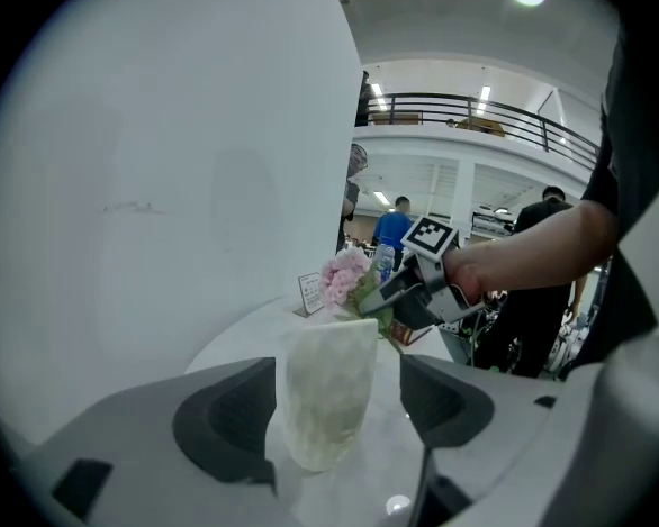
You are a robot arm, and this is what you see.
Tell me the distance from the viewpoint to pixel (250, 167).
around 15.8 in
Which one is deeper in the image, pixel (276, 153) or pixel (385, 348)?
pixel (276, 153)
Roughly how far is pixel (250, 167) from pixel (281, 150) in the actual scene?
around 5.4 in
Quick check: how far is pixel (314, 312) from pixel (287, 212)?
around 13.6 in
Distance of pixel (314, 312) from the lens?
around 20.1 in
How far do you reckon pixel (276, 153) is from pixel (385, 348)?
around 25.0 in
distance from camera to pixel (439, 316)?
around 7.6 in
